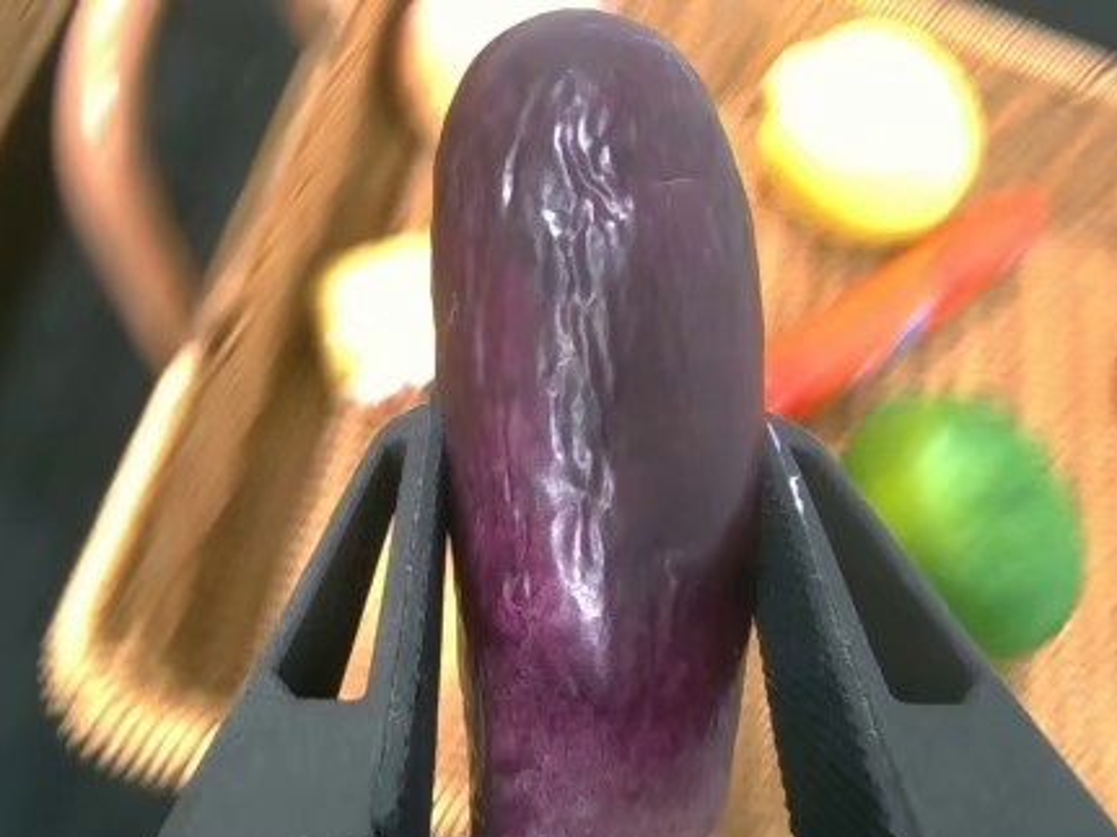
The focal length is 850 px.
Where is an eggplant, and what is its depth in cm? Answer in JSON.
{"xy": [594, 257], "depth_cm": 9.3}
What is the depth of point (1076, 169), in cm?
33.9
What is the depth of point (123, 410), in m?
0.262
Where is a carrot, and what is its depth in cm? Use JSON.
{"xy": [840, 340], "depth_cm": 28.3}
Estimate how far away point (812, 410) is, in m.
0.284
